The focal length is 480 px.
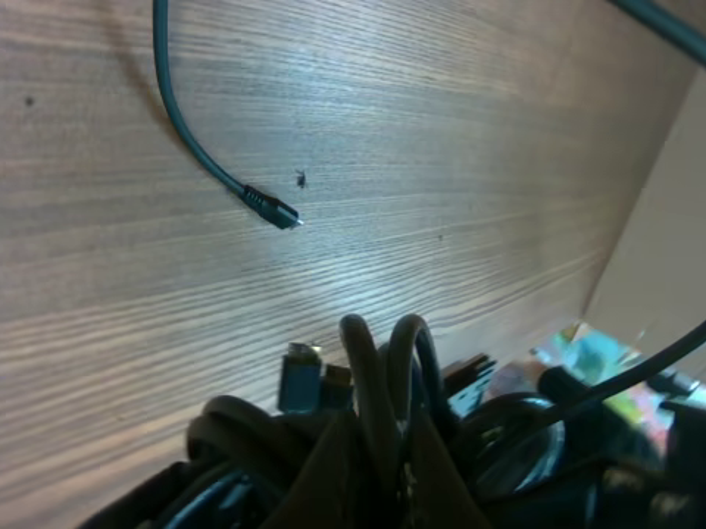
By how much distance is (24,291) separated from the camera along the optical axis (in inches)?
8.87

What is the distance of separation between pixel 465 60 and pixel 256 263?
0.214 m

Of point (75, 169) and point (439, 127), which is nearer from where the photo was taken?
point (75, 169)

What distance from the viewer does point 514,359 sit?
0.757 meters

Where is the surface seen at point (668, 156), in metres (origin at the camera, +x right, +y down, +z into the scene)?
(0.536, -0.183, 0.770)

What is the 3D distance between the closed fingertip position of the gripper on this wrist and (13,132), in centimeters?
19.1

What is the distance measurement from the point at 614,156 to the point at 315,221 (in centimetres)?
52.0

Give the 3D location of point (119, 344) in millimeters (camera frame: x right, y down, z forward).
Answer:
(-128, 44, 271)

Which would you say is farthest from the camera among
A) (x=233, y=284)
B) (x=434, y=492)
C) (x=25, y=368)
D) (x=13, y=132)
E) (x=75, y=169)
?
(x=233, y=284)

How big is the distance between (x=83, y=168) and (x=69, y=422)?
5.78 inches

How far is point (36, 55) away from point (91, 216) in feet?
0.232

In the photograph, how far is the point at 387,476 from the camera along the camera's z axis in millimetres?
79

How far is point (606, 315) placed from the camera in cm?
90.4

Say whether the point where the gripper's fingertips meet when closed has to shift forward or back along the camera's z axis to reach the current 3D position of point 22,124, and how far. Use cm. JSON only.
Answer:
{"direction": "forward", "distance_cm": 10.1}

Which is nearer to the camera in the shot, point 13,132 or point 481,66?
point 13,132

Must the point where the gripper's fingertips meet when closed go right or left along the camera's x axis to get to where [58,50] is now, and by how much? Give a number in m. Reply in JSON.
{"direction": "left", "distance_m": 0.120}

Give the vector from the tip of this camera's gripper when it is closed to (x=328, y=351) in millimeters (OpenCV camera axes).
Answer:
(-25, 40, 310)

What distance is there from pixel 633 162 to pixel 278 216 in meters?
0.642

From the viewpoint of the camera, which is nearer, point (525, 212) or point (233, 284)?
point (233, 284)

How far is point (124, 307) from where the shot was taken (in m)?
0.263

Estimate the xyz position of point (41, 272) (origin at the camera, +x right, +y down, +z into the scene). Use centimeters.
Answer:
(-14.2, 0.4, 22.7)

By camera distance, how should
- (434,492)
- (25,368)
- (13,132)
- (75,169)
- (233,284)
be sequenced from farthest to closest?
(233,284)
(25,368)
(75,169)
(13,132)
(434,492)

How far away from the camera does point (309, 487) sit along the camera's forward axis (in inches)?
2.51

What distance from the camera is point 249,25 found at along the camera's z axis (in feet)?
0.772

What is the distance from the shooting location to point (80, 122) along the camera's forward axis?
209mm

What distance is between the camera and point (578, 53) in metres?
0.453

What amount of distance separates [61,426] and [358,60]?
0.268 meters
